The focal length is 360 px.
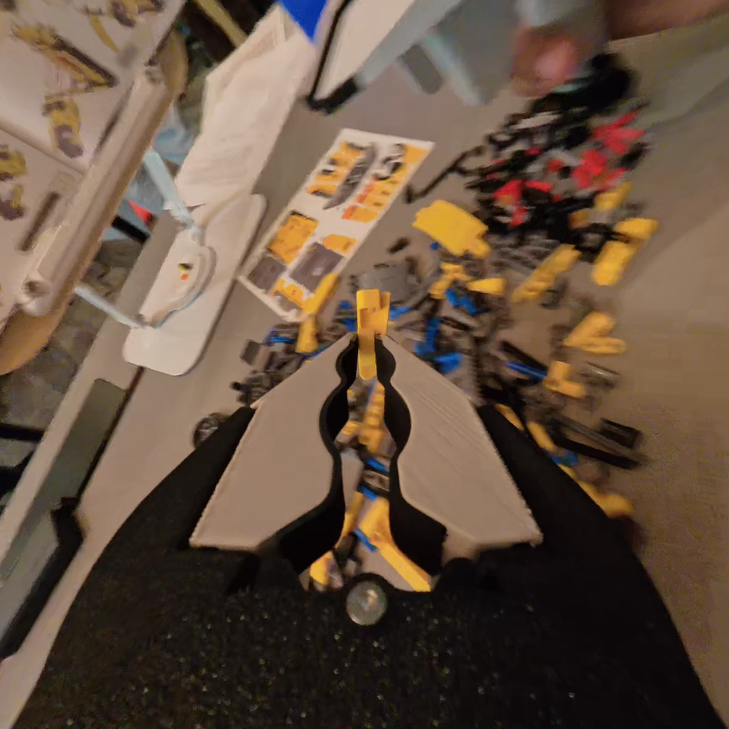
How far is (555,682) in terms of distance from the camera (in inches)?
1.69

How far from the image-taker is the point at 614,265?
188mm

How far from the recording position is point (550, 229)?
0.714 feet

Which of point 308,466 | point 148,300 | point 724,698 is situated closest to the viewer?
point 308,466

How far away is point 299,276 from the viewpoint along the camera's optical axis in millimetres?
335

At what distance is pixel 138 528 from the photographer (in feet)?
0.214

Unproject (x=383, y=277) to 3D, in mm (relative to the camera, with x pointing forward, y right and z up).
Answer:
(253, 14, 60)

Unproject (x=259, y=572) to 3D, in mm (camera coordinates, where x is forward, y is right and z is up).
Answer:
(59, -18, -35)

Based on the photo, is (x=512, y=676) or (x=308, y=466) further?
(x=308, y=466)

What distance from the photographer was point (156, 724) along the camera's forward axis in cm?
4.0

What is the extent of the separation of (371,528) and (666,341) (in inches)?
7.03

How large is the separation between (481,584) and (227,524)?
0.046 m

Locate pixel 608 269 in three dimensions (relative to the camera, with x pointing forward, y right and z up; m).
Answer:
(0.189, 0.129, 0.050)

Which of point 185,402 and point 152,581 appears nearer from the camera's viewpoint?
point 152,581

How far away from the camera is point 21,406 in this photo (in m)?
2.712

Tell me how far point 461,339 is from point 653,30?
0.554 ft

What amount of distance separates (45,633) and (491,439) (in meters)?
0.482

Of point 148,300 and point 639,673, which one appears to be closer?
point 639,673

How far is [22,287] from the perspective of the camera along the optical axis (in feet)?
0.819

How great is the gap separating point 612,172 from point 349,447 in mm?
226

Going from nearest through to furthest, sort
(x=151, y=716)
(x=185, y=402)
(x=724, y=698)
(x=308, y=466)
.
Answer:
(x=151, y=716), (x=308, y=466), (x=724, y=698), (x=185, y=402)

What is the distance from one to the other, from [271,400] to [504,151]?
259 millimetres

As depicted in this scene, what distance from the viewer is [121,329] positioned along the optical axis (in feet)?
1.619
